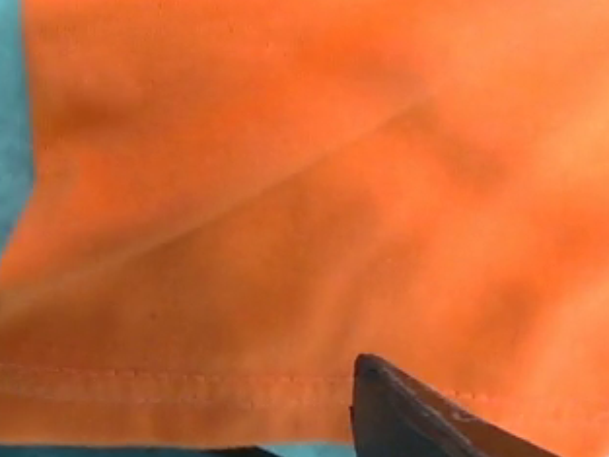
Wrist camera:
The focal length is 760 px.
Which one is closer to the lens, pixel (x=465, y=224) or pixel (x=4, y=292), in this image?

Pixel (x=4, y=292).

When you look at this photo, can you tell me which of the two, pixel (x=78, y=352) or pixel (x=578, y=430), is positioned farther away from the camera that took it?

Farther: pixel (x=578, y=430)

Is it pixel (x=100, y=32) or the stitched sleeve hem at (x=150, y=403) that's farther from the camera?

My answer is the stitched sleeve hem at (x=150, y=403).

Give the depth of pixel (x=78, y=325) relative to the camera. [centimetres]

Close to 14.7 centimetres.

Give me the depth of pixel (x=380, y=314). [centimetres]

Pixel (x=380, y=314) sits about 16.6 centimetres away.

